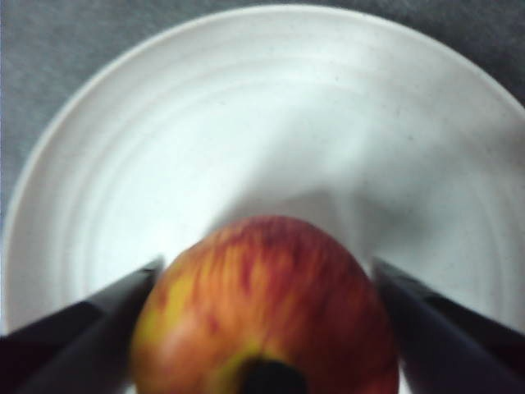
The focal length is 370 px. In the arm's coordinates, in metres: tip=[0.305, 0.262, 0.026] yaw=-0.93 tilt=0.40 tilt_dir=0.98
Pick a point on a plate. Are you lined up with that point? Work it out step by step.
Plate: at (334, 118)
Spot straight below the gripper: (268, 267)
Gap right in the picture ≈ 0.022 m
Gap up in the picture ≈ 0.053 m
Picture right, in the arm's axes = (cos(yaw), sin(yaw)) = (cos(-0.93), sin(-0.93)) = (0.598, -0.802)
Picture up, in the arm's axes = (-sin(yaw), cos(yaw)) = (0.802, 0.598)
Move = gap right · picture right + gap up · picture up = 0.022 · (0.598, -0.802) + 0.053 · (0.802, 0.598) = (0.056, 0.014) m
New position = tip + move = (0.305, 0.262) + (0.056, 0.014) = (0.361, 0.276) m
Length of the move = √(0.056² + 0.014²) = 0.058 m
Lined up (within 0.02 m)? 0.058 ≥ 0.02, so no
